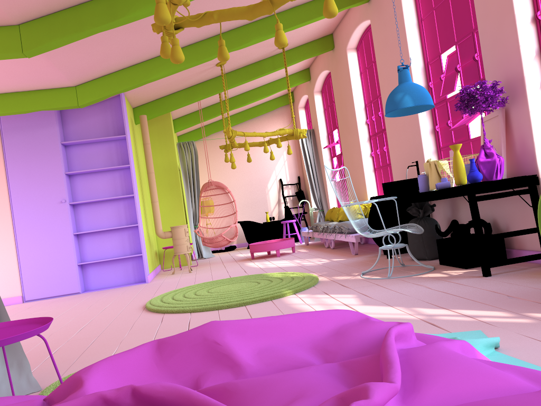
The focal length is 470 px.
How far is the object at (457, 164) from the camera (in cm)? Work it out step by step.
Opposite edges: (454, 144), (461, 185)
Physical size: about 39.0 cm
Size in pixels = sqrt((461 - 454)^2 + (185 - 144)^2) = 42 px
Depth = focal length * physical size / size in pixels = 470 * 39.0 / 42 = 436.4 cm
